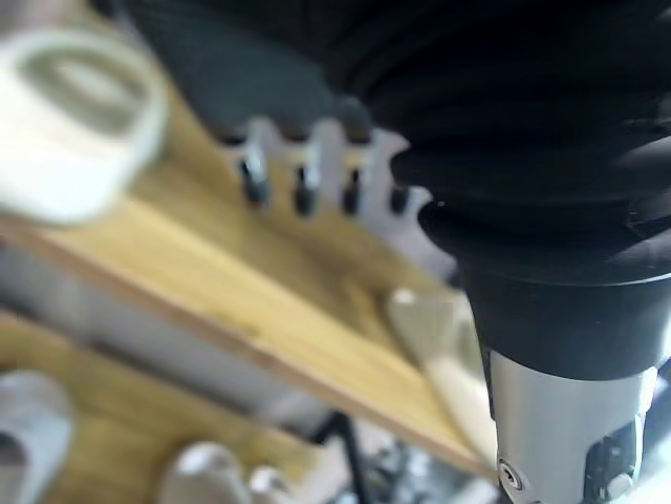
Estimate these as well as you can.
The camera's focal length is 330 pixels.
Operator: How far is the spot at pixel [261, 437] located from the spot at pixel [269, 71], in inches? Answer in a sentence.
Robot: A string stretched from the spot at pixel [261, 437] to the spot at pixel [269, 71] would measure 21.9 in.
Operator: Is the spot at pixel [569, 380] in excess of 7 in from the lens? Reply YES or NO.
Robot: NO
Operator: What depth would a depth sensor at the camera report for the spot at pixel [623, 50], in inches? Answer in a sentence.
Robot: Seen from the camera, the spot at pixel [623, 50] lies at a depth of 1.8 in.
